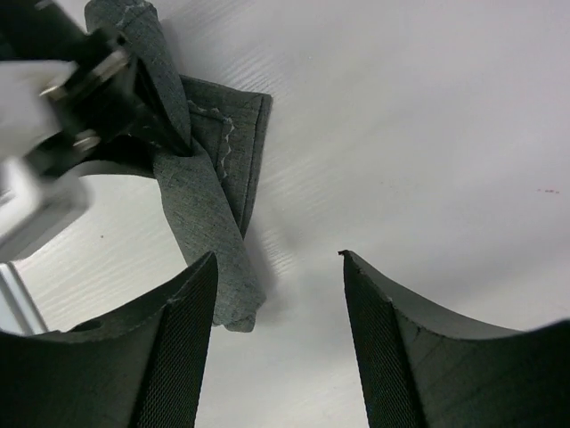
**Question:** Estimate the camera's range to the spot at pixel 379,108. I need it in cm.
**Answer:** 25.9 centimeters.

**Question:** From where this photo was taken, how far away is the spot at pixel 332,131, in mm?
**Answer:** 265 millimeters.

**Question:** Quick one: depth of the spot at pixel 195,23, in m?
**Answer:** 0.272 meters.

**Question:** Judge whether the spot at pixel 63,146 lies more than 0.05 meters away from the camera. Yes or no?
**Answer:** Yes.

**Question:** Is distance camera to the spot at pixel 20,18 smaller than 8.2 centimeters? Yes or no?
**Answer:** No.

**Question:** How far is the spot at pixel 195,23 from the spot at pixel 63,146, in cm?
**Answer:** 21.3 centimeters.

